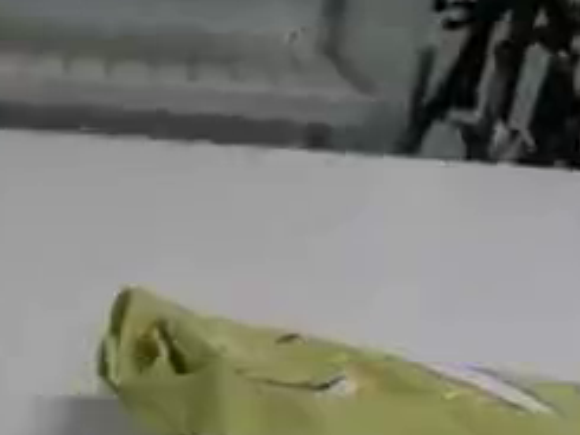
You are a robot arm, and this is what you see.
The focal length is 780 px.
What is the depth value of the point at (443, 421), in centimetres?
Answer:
29 cm
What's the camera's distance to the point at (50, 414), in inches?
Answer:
11 in
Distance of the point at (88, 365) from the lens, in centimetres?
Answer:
31 cm
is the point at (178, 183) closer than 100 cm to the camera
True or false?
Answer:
true
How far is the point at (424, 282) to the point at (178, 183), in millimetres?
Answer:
180 mm
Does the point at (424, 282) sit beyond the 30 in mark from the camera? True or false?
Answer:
false
